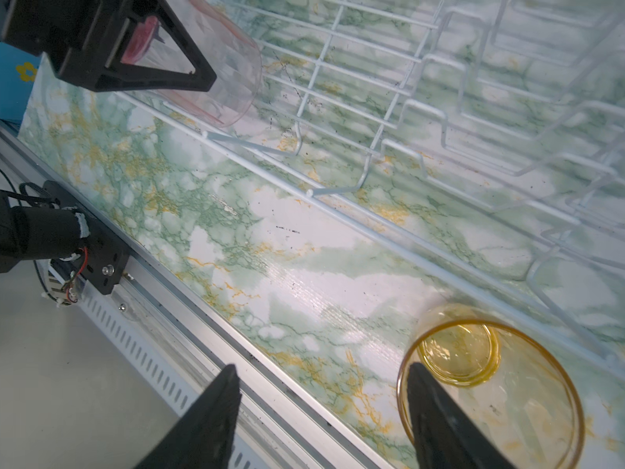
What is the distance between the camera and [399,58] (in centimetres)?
23.2

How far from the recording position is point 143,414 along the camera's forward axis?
1.121 ft

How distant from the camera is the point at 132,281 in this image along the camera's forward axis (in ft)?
1.173

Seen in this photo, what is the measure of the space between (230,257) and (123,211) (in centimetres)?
18.4

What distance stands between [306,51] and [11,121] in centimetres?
59.9

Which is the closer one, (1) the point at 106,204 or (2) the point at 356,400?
(2) the point at 356,400

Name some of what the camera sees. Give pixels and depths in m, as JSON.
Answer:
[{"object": "tabletop", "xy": [291, 251], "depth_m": 0.271}]

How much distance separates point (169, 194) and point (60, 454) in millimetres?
389

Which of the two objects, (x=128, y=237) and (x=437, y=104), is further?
(x=128, y=237)

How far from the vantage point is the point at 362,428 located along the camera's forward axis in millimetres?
244

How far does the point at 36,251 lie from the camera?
0.326 m

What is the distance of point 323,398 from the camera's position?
25.8 cm

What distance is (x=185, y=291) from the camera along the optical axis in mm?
322

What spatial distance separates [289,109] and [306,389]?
0.269m

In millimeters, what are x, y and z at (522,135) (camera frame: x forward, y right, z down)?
(198, 165, -74)

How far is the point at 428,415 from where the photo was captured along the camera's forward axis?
0.073 m

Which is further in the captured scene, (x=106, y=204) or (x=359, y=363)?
(x=106, y=204)

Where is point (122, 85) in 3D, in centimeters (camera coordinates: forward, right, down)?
(15.8, -11.3, -8.4)
